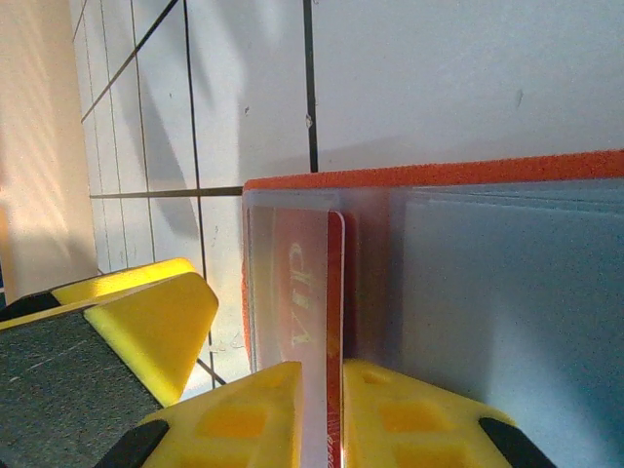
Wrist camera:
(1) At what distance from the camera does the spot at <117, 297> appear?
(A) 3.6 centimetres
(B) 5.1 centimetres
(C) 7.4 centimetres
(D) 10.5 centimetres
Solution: (D)
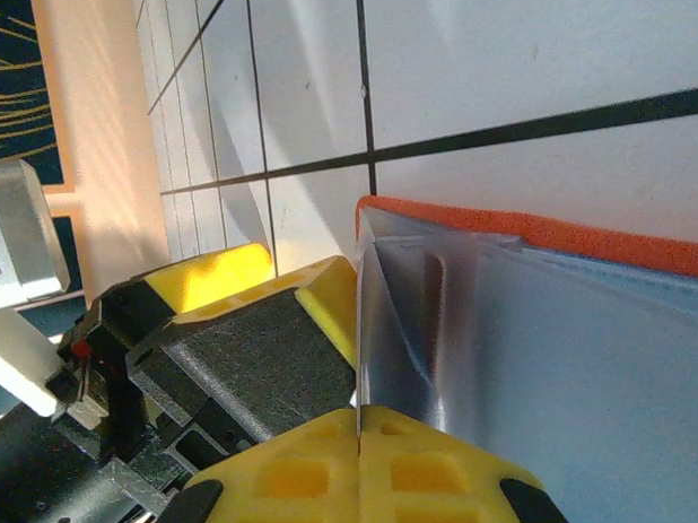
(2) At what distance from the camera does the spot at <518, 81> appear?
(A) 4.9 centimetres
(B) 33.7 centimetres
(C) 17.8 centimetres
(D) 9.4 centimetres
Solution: (D)
